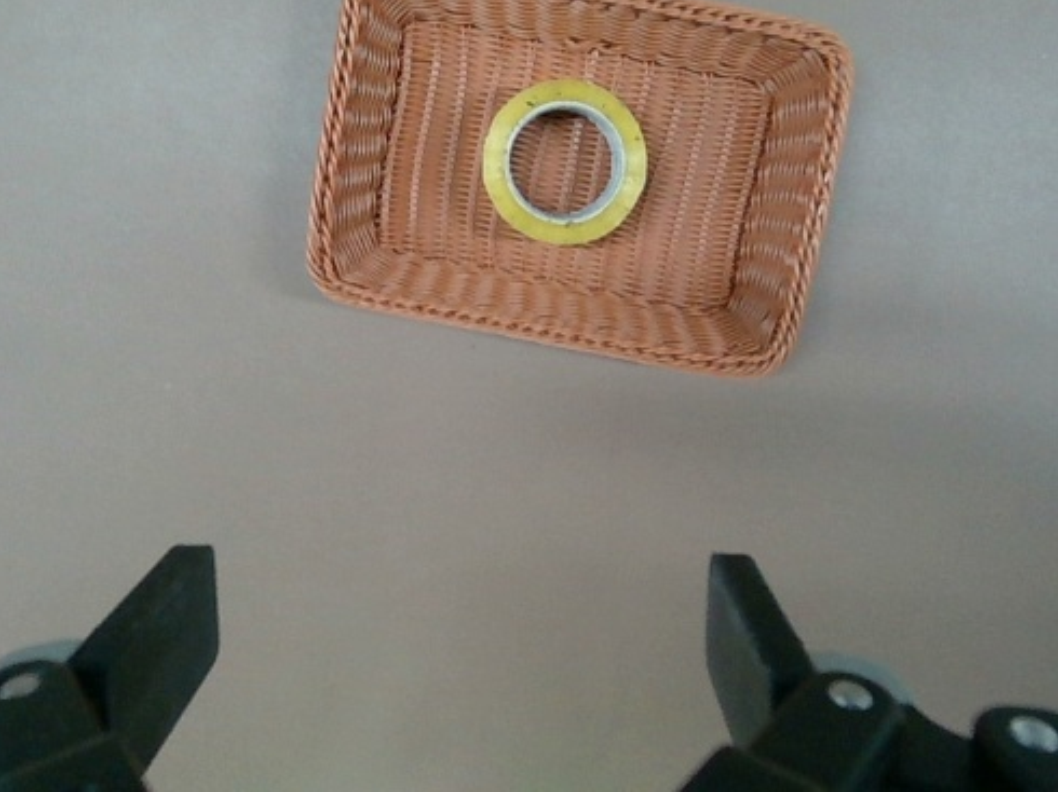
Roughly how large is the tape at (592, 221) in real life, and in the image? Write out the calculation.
Actual size ≈ 11.2 cm
Edges: (564, 80), (564, 244)
Size in the image = 244 - 80 = 164 px
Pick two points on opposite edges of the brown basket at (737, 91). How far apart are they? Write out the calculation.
Actual size ≈ 34.4 cm
Edges: (326, 111), (826, 210)
Size in the image = √((826 - 326)² + (210 - 111)²) = 510 px
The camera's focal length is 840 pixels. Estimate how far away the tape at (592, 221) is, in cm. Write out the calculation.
Depth = focal length × actual size / size in the image = 840 × 11.2 / 164 = 57.4 cm
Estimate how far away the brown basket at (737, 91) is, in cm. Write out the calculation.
Depth = focal length × actual size / size in the image = 840 × 34.4 / 510 = 56.7 cm
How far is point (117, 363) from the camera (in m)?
0.642
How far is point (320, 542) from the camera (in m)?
0.661
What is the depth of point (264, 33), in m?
0.612
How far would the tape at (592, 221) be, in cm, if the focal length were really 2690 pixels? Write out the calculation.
Depth = focal length × actual size / size in the image = 2690 × 11.2 / 164 = 183.7 cm
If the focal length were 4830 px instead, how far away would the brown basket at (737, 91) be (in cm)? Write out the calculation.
Depth = focal length × actual size / size in the image = 4830 × 34.4 / 510 = 325.8 cm
